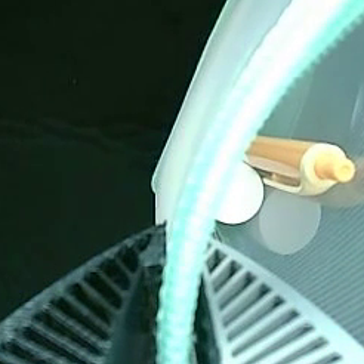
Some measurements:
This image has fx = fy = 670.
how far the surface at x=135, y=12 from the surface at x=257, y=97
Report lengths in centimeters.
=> approx 23.2 cm
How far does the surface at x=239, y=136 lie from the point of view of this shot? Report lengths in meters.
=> Looks like 0.098 m.
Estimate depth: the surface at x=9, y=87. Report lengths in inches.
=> Looks like 13.0 in.
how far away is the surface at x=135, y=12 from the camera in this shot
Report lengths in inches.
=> Looks like 12.4 in.
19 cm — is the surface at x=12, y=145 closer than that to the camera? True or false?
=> False
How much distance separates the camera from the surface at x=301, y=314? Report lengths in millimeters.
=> 104 mm.
